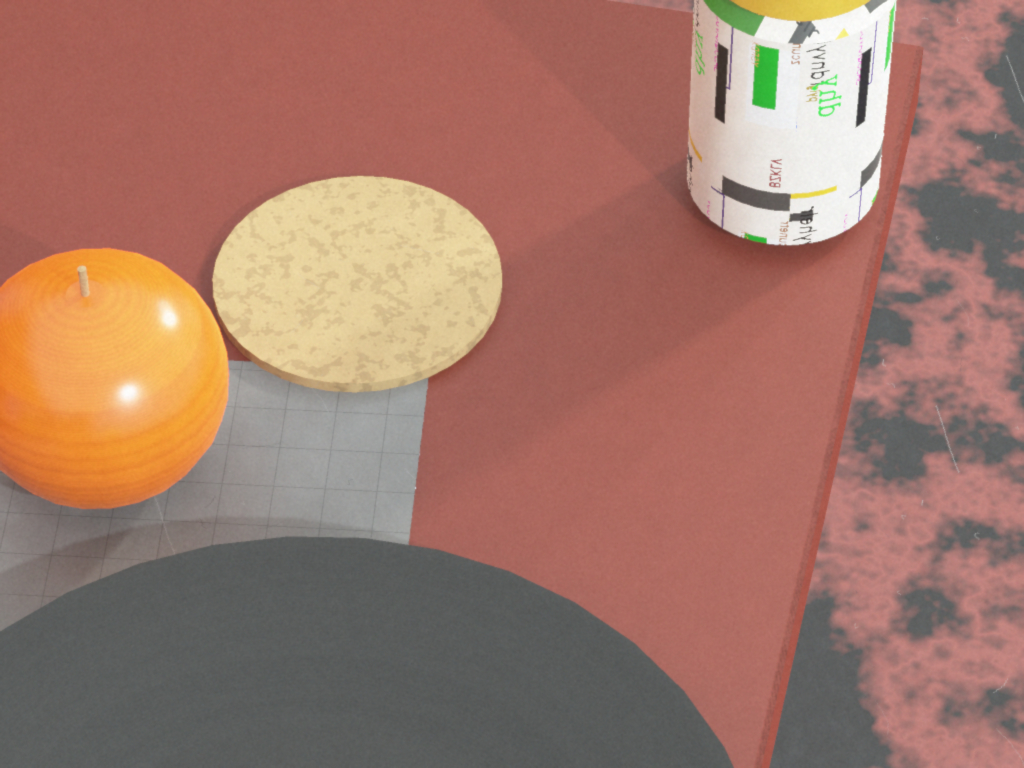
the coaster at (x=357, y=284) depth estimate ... 44.2 inches
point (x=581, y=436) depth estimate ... 42.7 inches
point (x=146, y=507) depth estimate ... 41.9 inches
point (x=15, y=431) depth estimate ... 40.3 inches
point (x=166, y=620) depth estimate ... 39.9 inches
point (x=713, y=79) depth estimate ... 43.1 inches
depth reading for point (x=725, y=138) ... 43.6 inches
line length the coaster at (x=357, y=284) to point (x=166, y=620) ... 6.0 inches
